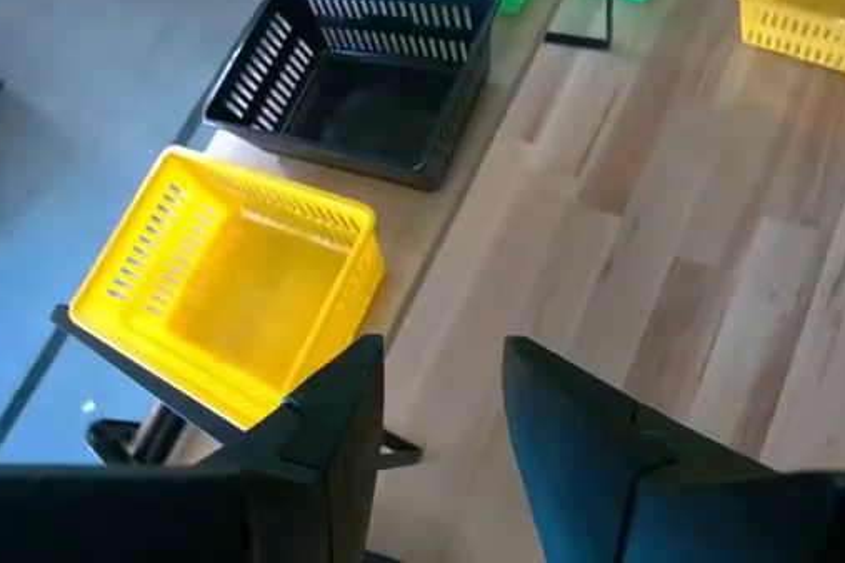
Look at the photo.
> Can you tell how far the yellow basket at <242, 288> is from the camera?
The camera is 344 mm from the yellow basket at <242, 288>.
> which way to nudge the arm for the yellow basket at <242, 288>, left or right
Hmm, left.
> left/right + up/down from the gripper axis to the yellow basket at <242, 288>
In gripper coordinates, pointing the fingers straight at the yellow basket at <242, 288> calls for a shift of 114 mm to the left and 75 mm down.
